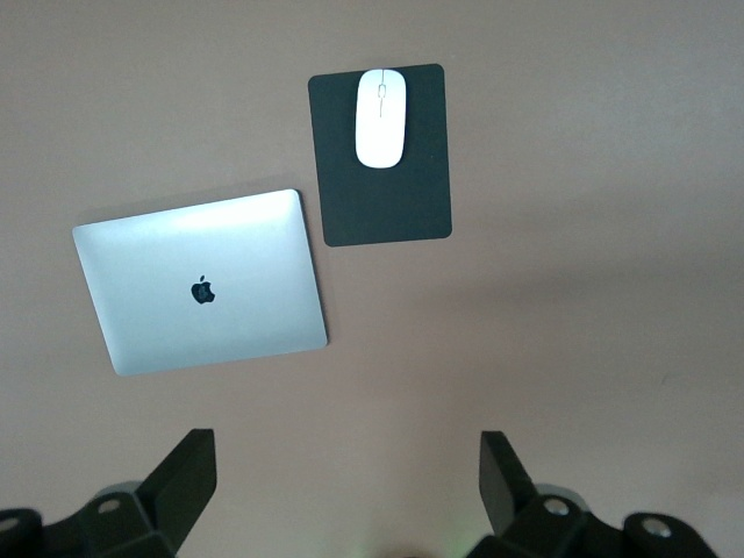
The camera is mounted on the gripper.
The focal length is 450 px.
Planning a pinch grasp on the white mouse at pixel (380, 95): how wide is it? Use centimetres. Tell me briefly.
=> The physical width of the white mouse at pixel (380, 95) comes out to 5.7 centimetres.
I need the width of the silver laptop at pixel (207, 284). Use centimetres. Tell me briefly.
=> The silver laptop at pixel (207, 284) has a width of 20.9 centimetres.
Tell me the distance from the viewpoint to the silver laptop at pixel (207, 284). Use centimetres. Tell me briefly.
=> The range from the camera to the silver laptop at pixel (207, 284) is 59.3 centimetres.
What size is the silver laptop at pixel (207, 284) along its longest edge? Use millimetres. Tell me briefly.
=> Judging from the image, the silver laptop at pixel (207, 284) is about 304 millimetres long.
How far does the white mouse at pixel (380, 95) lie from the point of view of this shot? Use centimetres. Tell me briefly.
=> In this image, the depth of the white mouse at pixel (380, 95) is roughly 51.9 centimetres.
